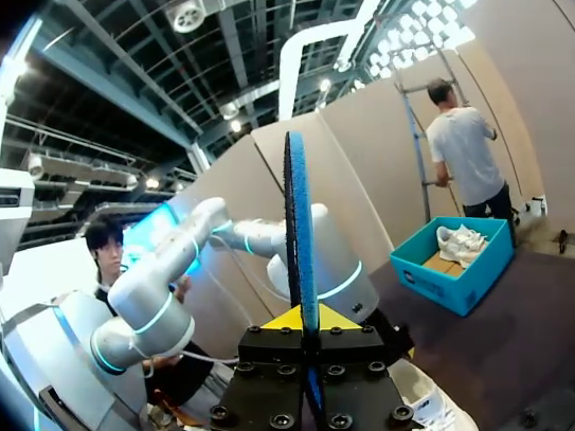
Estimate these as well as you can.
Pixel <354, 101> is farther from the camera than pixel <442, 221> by 1.06 metres.
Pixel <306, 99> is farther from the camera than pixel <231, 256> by 4.00 metres.
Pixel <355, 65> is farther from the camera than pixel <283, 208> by 3.19 metres.
